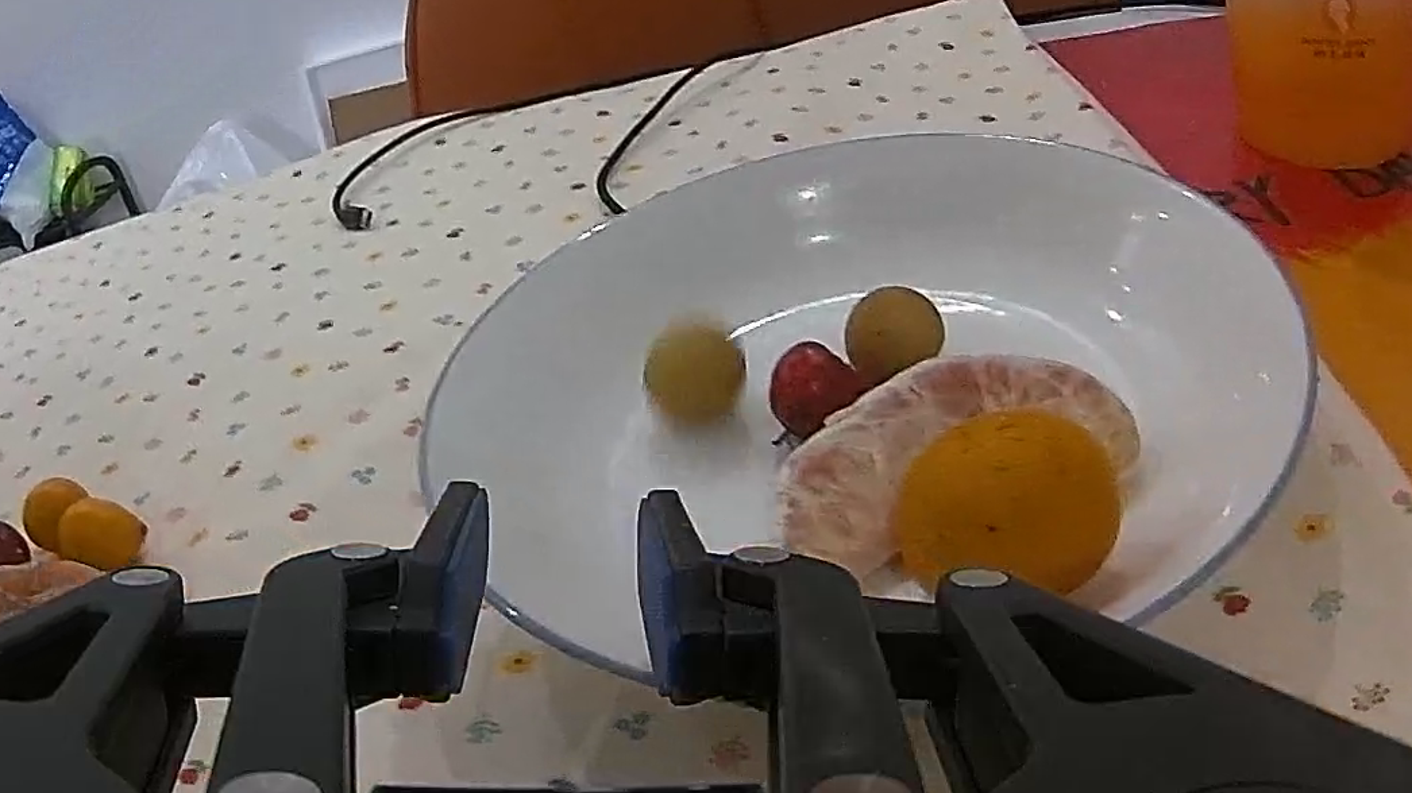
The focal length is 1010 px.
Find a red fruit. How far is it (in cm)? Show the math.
Pixel: (810, 386)
Opposite edges: (773, 415), (842, 357)
Size in pixels = √((842 − 773)² + (415 − 357)²) = 90 px
True size ≈ 2.1 cm
Distance from the camera = focal length × true size / size in pixels = 1010 × 2.1 / 90 = 23.6 cm
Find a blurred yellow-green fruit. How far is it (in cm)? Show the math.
Pixel: (695, 372)
Opposite edges: (693, 318), (693, 428)
Size in pixels = 428 − 318 = 110 px
True size ≈ 2.8 cm
Distance from the camera = focal length × true size / size in pixels = 1010 × 2.8 / 110 = 25.7 cm
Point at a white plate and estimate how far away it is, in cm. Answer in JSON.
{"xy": [1215, 255], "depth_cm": 20.9}
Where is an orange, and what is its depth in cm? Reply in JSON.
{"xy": [1009, 501], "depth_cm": 15.9}
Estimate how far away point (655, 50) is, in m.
0.637
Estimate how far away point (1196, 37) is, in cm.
40.8
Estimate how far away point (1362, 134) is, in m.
0.272
